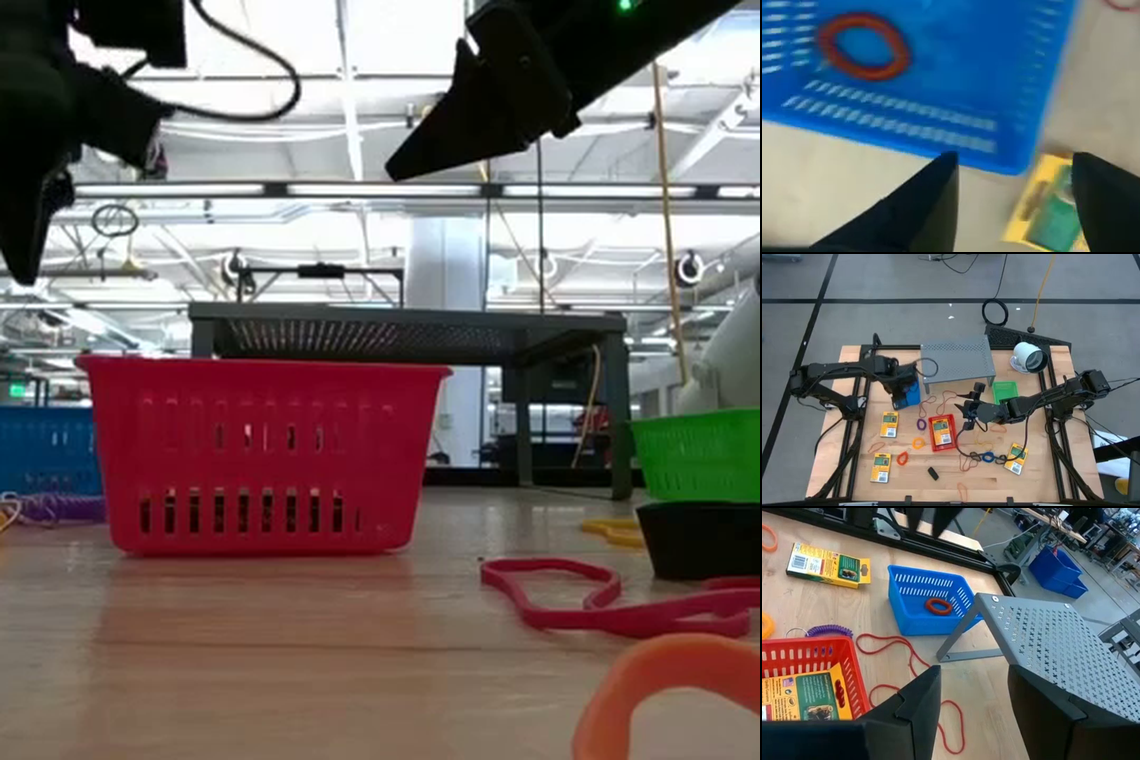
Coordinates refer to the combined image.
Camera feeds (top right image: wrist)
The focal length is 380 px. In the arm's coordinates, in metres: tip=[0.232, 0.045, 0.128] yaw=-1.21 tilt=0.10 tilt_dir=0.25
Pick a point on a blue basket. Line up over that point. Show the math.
Blue basket: at (920, 0)
Going straight down, the gripper lands at: (996, 75)
Error right in the image ≈ -0.047 m
Error up in the image ≈ 0.046 m
Image right, in the arm's axes = (cos(yaw), sin(yaw)) = (cos(-1.21), sin(-1.21)) = (0.353, -0.936)
Image up, in the arm's axes = (-sin(yaw), cos(yaw)) = (0.936, 0.353)
Move = error right · image right + error up · image up = -0.047 · (0.353, -0.936) + 0.046 · (0.936, 0.353) = (0.026, 0.060) m
Target = tip + move = (0.232, 0.045) + (0.026, 0.060) = (0.258, 0.105) m
Length of the move = √(0.026² + 0.060²) = 0.065 m
Lined up before the move (within 0.02 m)? 0.065 ≥ 0.02, so no
